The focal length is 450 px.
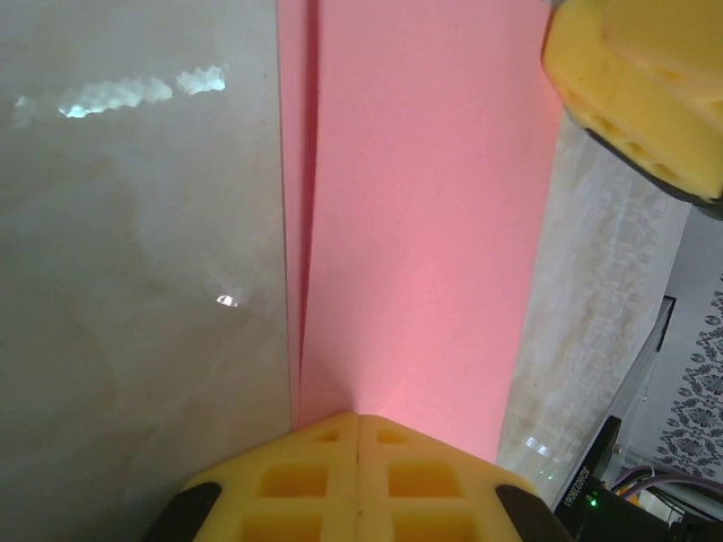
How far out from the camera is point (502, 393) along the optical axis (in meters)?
0.163

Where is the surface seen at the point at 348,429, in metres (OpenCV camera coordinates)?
(-0.001, 0.029, 0.082)

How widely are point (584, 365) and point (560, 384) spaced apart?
4.3 centimetres

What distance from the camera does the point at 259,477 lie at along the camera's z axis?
0.220ft

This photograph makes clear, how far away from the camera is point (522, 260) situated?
0.456 ft

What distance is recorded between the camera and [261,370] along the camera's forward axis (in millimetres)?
71

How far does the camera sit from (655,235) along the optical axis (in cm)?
30.9

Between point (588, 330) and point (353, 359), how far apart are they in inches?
7.70

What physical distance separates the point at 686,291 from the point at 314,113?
0.632 m

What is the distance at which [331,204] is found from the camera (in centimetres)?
7.2

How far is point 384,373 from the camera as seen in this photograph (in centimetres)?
9.9

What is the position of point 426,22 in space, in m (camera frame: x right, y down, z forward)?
(0.012, -0.043, 0.075)

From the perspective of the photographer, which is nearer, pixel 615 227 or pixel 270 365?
pixel 270 365

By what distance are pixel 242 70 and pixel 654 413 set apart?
0.770m

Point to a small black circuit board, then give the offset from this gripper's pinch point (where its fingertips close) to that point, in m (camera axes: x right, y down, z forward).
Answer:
[582,494], offset (0.175, 0.135, 0.245)

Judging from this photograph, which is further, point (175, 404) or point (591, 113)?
point (591, 113)

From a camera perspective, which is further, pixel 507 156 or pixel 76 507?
pixel 507 156

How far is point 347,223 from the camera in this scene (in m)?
0.076
